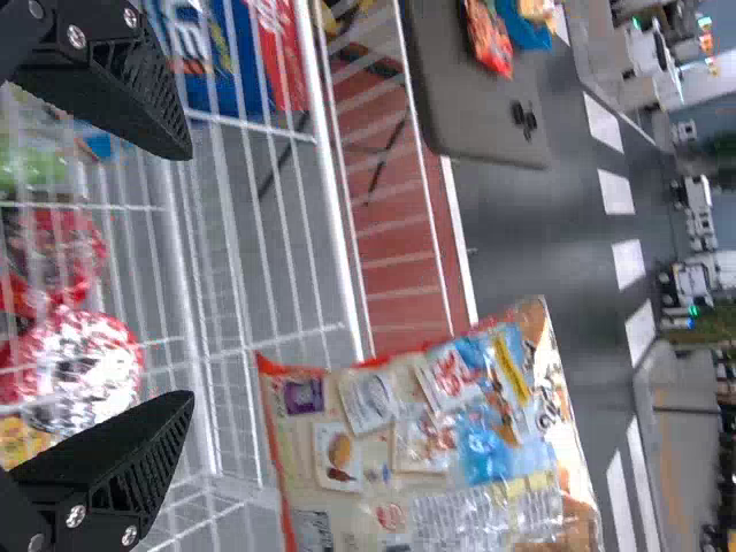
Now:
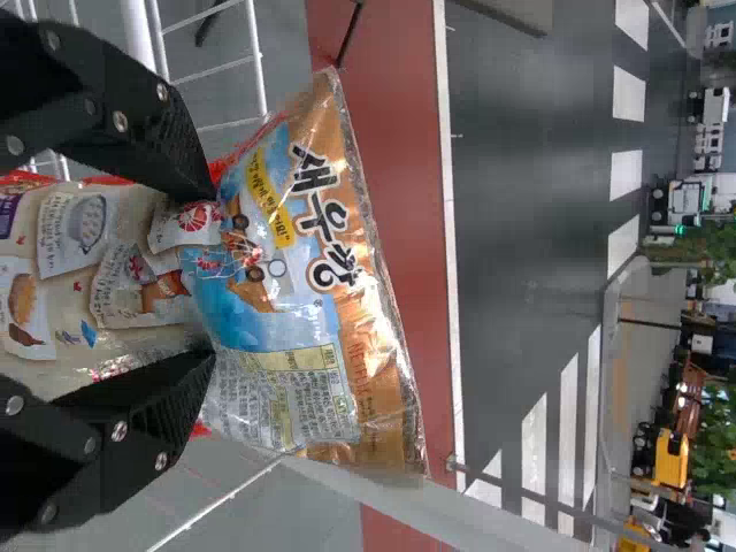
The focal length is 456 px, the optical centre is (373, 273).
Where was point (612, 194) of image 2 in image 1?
[620, 284]
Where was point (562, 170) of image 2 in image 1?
[570, 267]
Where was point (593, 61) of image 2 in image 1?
[578, 168]
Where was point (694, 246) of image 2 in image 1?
[711, 326]
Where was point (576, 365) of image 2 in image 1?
[620, 463]
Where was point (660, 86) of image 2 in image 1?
[642, 182]
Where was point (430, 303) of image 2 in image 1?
hidden
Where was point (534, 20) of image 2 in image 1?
[538, 160]
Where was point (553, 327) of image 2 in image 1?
[589, 423]
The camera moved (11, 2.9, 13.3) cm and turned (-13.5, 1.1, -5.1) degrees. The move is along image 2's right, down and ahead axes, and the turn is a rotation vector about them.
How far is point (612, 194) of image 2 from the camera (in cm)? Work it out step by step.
Same point in image 1: (620, 284)
Lens distortion: small
Without the rotation = (620, 284) rotated by (13.5, -1.1, 5.1) degrees = (616, 198)
Shift in x = 616 - 612 = 4 px, too small to triangulate
Estimated depth: about 508.2 cm
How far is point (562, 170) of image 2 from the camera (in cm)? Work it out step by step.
Same point in image 1: (570, 267)
Lens distortion: small
Without the rotation = (570, 267) rotated by (13.5, -1.1, 5.1) degrees = (569, 176)
Shift in x = 569 - 562 = 7 px, too small to triangulate
Estimated depth: about 378.0 cm
